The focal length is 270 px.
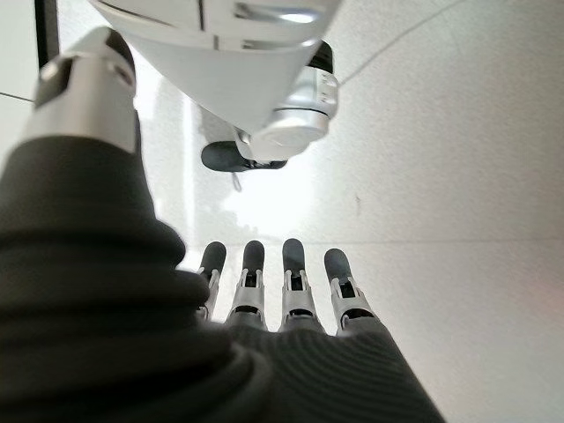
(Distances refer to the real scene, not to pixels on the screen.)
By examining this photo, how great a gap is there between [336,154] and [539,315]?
2.154ft

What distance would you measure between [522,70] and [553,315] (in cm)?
59.9

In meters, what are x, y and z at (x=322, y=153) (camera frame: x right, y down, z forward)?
(0.135, -0.095, 0.618)

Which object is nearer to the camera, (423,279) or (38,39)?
(38,39)

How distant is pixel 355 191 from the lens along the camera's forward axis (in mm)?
635

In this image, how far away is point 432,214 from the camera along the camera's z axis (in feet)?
2.125

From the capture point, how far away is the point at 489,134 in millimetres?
618

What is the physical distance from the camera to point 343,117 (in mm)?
606

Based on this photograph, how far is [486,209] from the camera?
0.647 meters

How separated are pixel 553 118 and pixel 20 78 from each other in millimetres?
1025

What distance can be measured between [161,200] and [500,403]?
39.97 inches

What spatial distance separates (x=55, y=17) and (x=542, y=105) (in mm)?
962

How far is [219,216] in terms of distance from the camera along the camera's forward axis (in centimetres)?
62.0

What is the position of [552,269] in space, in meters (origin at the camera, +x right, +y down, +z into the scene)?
(0.694, 0.175, 0.680)

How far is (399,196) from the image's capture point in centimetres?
63.8

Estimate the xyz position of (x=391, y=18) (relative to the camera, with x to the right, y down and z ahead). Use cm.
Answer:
(26.0, -36.0, 57.1)

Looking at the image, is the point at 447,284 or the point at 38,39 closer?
the point at 38,39

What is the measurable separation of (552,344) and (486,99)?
2.148ft

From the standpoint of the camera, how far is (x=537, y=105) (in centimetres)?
60.9

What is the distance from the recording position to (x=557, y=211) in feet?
2.137
